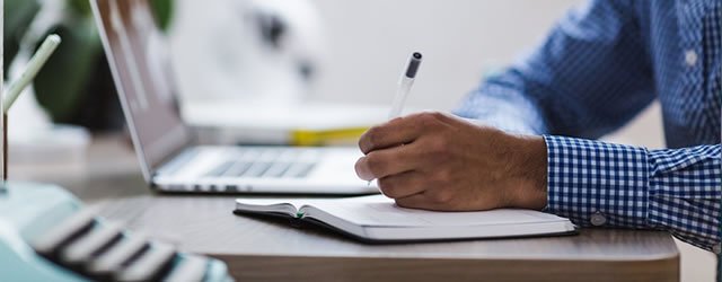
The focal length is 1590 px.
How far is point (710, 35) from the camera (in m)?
1.636
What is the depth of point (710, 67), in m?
1.637
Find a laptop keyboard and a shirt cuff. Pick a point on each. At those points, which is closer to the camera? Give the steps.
Laptop keyboard: at (266, 162), depth ≈ 164.6 cm
Shirt cuff: at (597, 182), depth ≈ 127.8 cm
Compare the depths: 127.8 < 164.6
Closer: shirt cuff
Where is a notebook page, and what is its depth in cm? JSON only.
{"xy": [421, 218], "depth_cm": 121.3}
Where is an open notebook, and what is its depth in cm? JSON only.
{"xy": [404, 219], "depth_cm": 120.0}
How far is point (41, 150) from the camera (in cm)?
196.9
